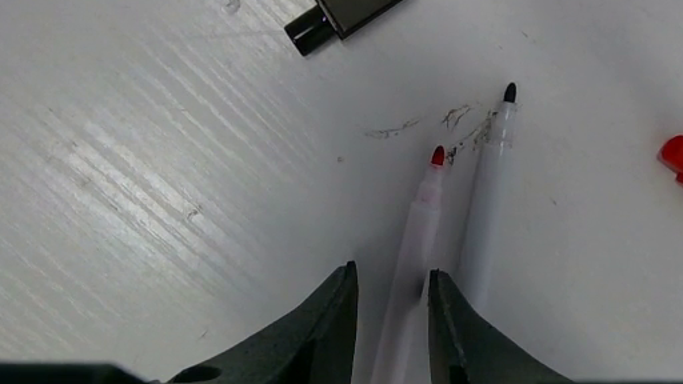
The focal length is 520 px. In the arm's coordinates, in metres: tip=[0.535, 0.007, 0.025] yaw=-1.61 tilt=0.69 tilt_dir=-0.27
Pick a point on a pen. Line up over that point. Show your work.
Pen: at (423, 220)
Where the gripper would land: (391, 274)
Error right in the picture ≈ 0.009 m
Error up in the picture ≈ 0.016 m
Picture right, in the arm's axes = (cos(yaw), sin(yaw)) = (cos(-1.61), sin(-1.61)) = (-0.039, -0.999)
Picture up, in the arm's axes = (-sin(yaw), cos(yaw)) = (0.999, -0.039)
Move = error right × picture right + error up × picture up = 0.009 × (-0.039, -0.999) + 0.016 × (0.999, -0.039) = (0.016, -0.010) m
Target = tip + move = (0.535, 0.007) + (0.016, -0.010) = (0.551, -0.003) m
Distance to move = √(0.016² + (-0.010)²) = 0.019 m
Lined up to begin with (within 0.02 m)? 0.019 < 0.02, so yes
